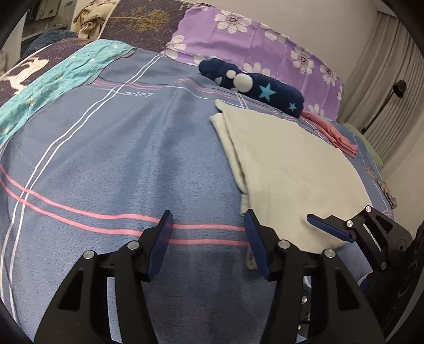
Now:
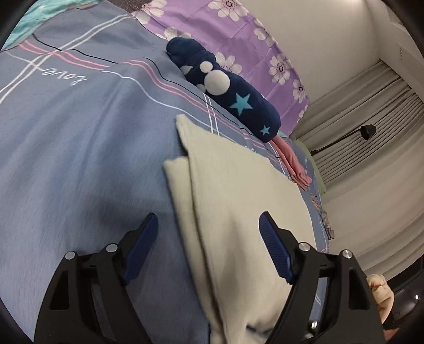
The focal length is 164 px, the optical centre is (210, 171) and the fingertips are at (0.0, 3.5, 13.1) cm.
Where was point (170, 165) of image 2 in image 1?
[212, 117]
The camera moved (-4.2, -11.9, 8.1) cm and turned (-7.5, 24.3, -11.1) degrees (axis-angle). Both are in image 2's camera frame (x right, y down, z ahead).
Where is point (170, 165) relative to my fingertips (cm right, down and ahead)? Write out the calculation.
Match in image 1: (212, 117)
Lens distortion: small
Without the rotation = (212, 117) rotated by (7.5, -24.3, 11.1) degrees = (151, 81)
Shift in y = 81 - 165 = -84 px
Pixels from centre = 81 - 171 = -90 px
Depth = (focal length * move down - pixels from centre * move ahead) / shift = (164 * (-11.9) - (-90) * 8.1) / (-84) = (-1951.6 - (-729)) / (-84) = -1222.6 / (-84) = 14.6 cm
Right of the camera = (x - centre x) * depth / focal length = (170 - 210) * 14.6 / 164 = -3.6 cm
Down from the camera = (y - centre y) * depth / focal length = (165 - 171) * 14.6 / 164 = -0.5 cm
Offset = (right, down, depth) - fingertips = (-3.6, -0.5, 14.6) - (0.0, 3.5, 13.1) = (-3.6, -4.0, 1.5) cm
Between the fingers? no
